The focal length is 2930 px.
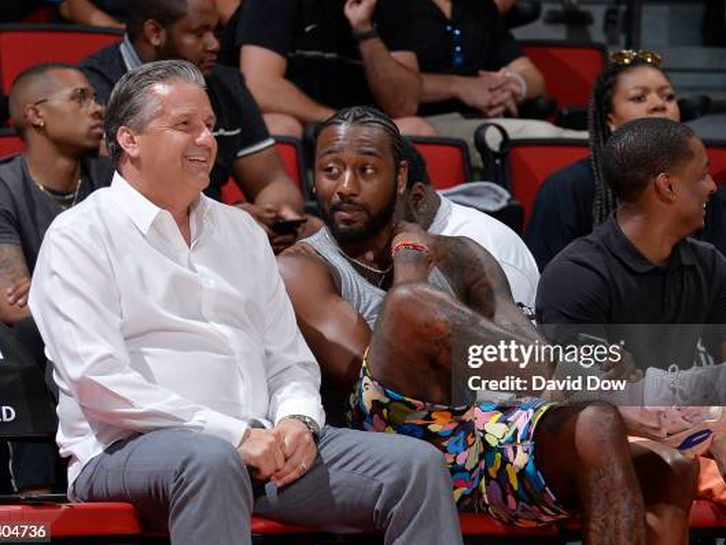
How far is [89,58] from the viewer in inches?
345

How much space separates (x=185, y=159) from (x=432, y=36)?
4.42m

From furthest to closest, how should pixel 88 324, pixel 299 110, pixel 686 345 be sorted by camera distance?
1. pixel 299 110
2. pixel 686 345
3. pixel 88 324

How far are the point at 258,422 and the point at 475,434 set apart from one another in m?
0.50

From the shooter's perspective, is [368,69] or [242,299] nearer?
[242,299]

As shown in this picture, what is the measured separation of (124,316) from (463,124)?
14.3 feet

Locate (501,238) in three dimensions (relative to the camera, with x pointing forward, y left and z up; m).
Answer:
(7.49, -0.35, 0.09)

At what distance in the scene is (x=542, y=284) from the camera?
269 inches

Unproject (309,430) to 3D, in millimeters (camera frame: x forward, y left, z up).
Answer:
(6001, 110, -323)

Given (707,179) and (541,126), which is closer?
(707,179)

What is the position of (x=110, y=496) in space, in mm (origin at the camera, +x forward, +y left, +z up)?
(5820, 502, -444)

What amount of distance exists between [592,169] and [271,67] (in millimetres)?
1458

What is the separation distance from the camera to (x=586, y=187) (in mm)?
8543

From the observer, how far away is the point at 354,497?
5895 mm

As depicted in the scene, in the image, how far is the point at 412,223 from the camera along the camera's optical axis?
7231mm

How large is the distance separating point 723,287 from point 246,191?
2.09 meters

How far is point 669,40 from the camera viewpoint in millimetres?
12317

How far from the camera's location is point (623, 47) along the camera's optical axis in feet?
39.3

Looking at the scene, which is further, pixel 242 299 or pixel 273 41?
pixel 273 41

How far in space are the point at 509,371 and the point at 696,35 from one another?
6.27 metres

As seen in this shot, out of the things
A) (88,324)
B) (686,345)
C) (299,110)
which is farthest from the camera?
(299,110)

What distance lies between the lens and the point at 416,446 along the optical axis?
19.3 ft

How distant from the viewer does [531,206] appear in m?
9.26
